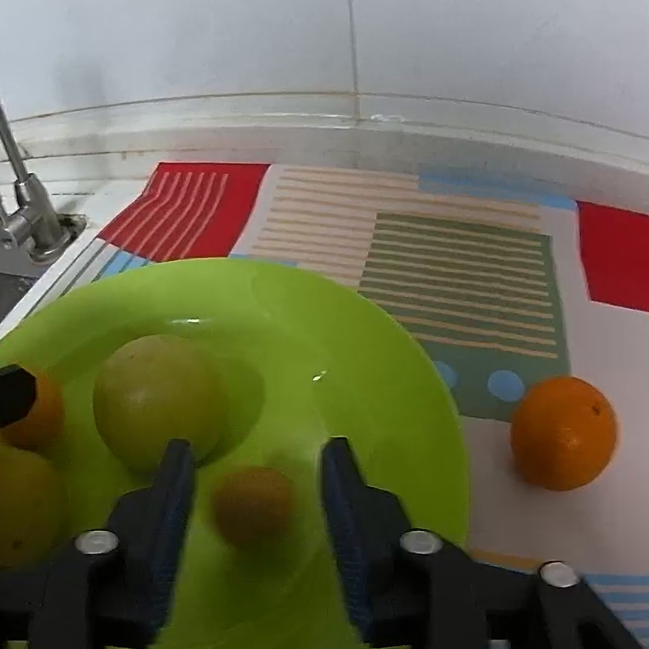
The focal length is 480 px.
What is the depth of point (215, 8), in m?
0.266
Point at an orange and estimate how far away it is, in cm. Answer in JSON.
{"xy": [562, 432], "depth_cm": 13.0}
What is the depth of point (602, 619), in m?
0.048
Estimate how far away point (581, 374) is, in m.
0.178
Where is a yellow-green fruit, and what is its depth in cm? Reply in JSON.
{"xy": [157, 390], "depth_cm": 15.2}
